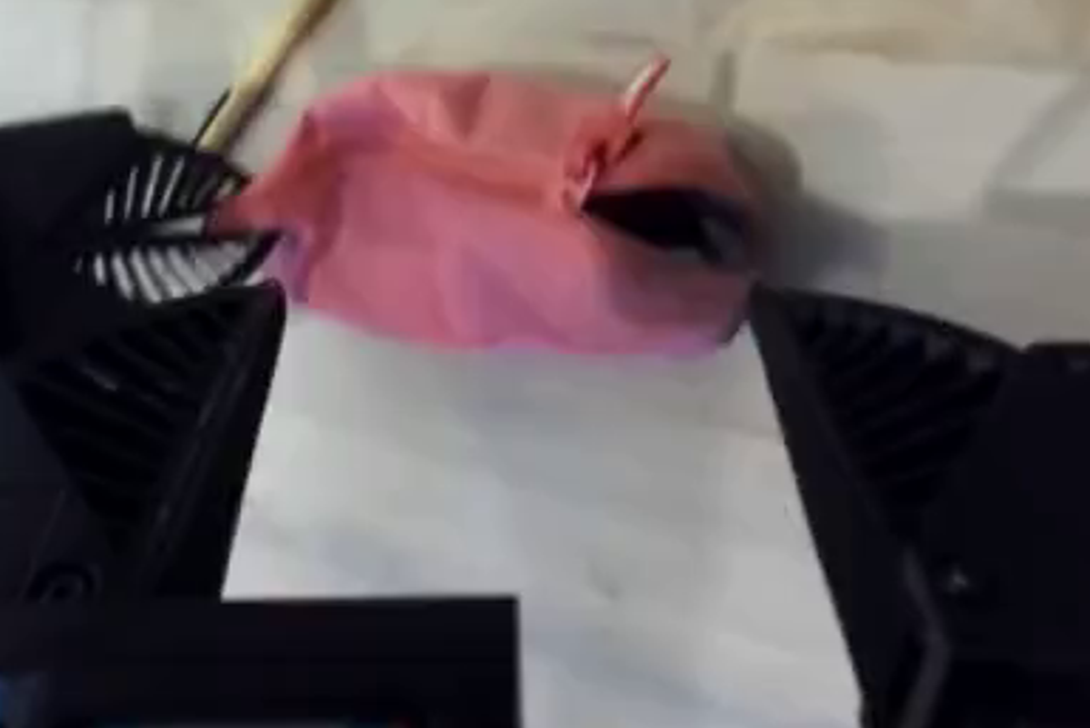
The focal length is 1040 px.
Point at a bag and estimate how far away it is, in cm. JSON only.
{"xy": [499, 213], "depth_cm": 33.3}
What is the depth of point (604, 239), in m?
0.312
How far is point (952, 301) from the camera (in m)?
0.339
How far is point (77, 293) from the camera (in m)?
0.357
